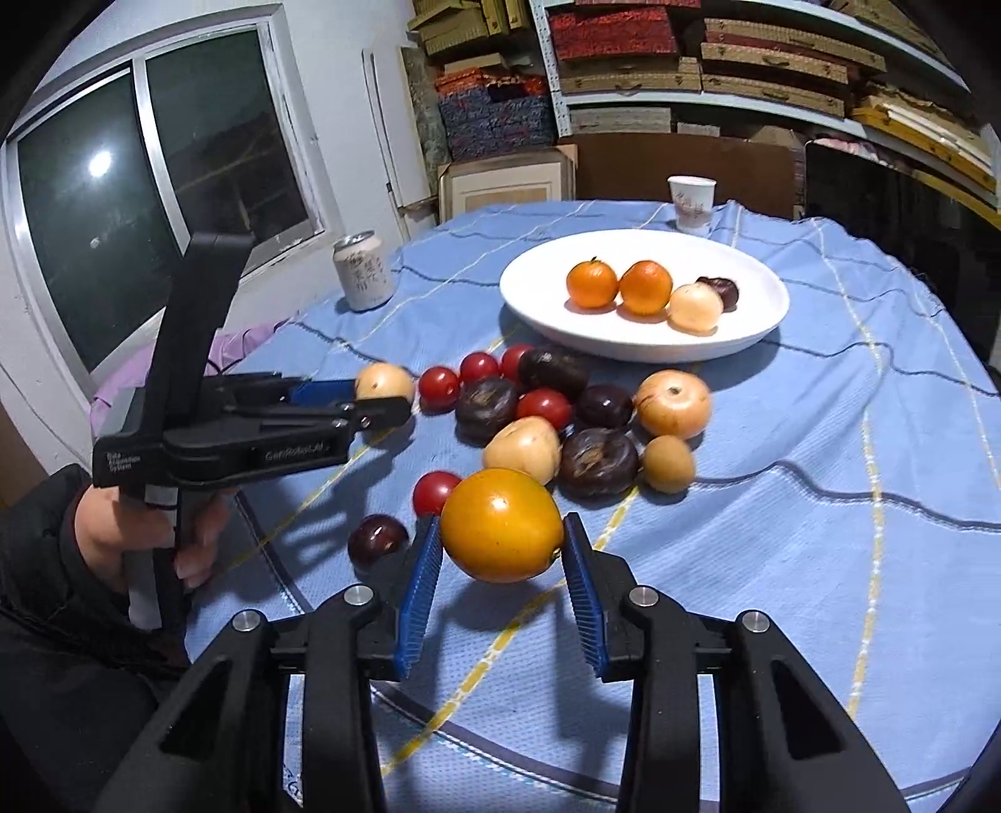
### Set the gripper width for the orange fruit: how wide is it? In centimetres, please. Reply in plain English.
I'd estimate 3.8 cm.

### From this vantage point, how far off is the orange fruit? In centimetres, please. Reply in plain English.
Depth: 10.9 cm.

